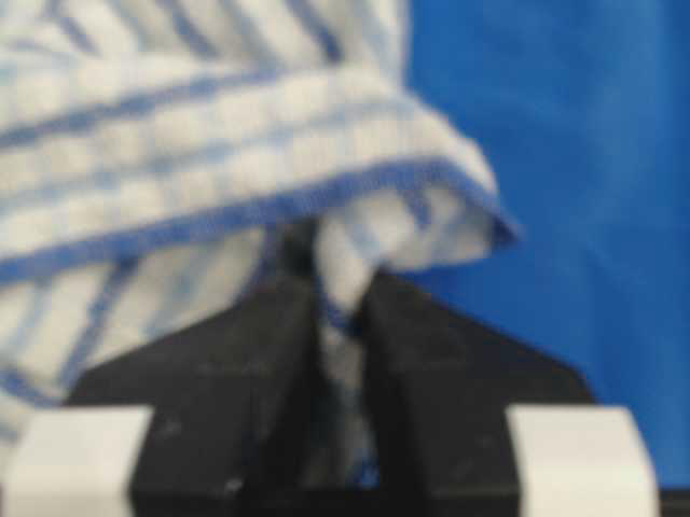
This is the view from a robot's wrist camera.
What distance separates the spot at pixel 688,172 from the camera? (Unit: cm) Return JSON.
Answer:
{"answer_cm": 16.6}
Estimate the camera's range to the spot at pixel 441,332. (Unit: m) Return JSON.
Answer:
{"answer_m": 0.108}
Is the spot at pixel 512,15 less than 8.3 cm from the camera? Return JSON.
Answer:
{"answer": false}
